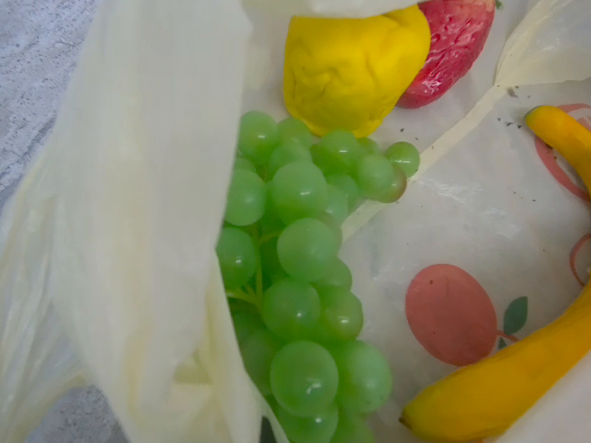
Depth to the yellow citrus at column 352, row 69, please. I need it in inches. ~6.4 inches
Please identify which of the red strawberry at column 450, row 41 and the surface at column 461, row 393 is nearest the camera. The surface at column 461, row 393
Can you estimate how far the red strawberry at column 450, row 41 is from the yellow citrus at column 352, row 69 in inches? ~3.0 inches
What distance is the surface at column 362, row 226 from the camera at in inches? ~7.6 inches
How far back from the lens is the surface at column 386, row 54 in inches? ~6.3 inches
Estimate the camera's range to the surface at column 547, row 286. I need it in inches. ~7.9 inches
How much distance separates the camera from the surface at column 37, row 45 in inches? ~7.9 inches
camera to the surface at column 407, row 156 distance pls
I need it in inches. ~7.1 inches
